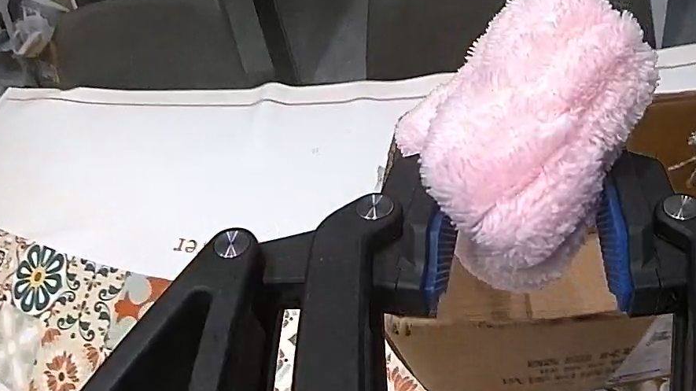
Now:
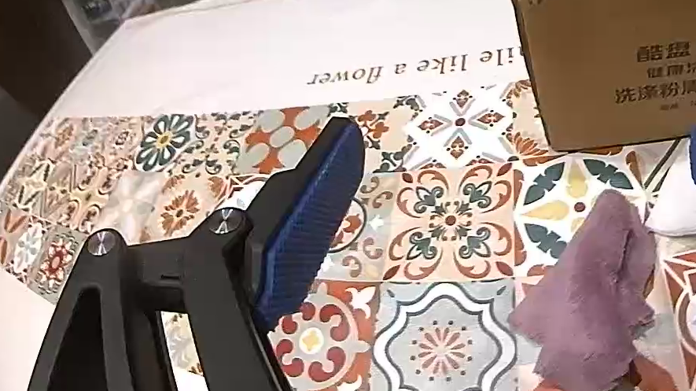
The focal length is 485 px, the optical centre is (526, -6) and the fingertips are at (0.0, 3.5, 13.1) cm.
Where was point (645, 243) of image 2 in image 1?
out of view
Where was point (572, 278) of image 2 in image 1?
out of view
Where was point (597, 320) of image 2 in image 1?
out of view
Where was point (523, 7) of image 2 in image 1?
[391, 335]
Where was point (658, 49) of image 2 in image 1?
[552, 360]
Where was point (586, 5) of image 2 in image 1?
[466, 341]
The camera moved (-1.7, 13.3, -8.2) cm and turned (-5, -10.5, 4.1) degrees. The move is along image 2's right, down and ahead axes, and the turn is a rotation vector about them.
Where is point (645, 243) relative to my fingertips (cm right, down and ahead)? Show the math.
Same point in image 1: out of view, so can't triangulate
Estimated depth ≈ 26.4 cm
Right of the camera ≈ 7.3 cm
Down from the camera ≈ 15.3 cm
From the fingertips = (right, down, depth) - fingertips = (7.3, 15.3, 26.4) - (0.0, 3.5, 13.1) = (7.3, 11.8, 13.3) cm
Would the fingertips close on that exact spot? no
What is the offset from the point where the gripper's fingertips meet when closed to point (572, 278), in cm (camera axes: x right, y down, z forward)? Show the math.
Same point in image 1: out of view, so can't triangulate
Estimated depth ≈ 21.9 cm
Right of the camera ≈ 2.3 cm
Down from the camera ≈ 14.7 cm
From the fingertips = (right, down, depth) - fingertips = (2.3, 14.7, 21.9) - (0.0, 3.5, 13.1) = (2.3, 11.2, 8.8) cm
Would the fingertips close on that exact spot? no
